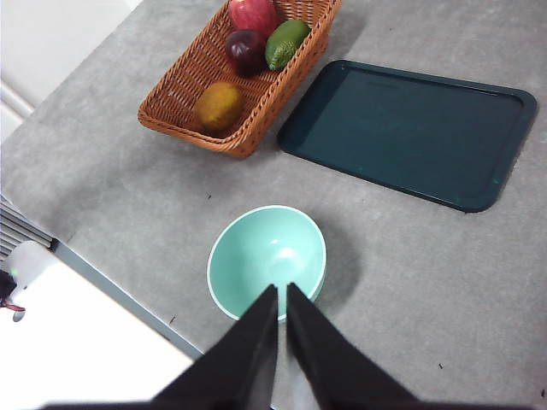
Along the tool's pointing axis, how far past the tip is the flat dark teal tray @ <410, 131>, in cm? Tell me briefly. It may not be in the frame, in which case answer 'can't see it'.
I'd say 34.4 centimetres.
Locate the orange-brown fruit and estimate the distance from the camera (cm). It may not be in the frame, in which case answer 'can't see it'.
<220, 104>, 49.9 centimetres
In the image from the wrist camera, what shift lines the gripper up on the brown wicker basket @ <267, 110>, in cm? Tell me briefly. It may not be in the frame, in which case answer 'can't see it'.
Translate 1.6 centimetres left and 0.8 centimetres up.
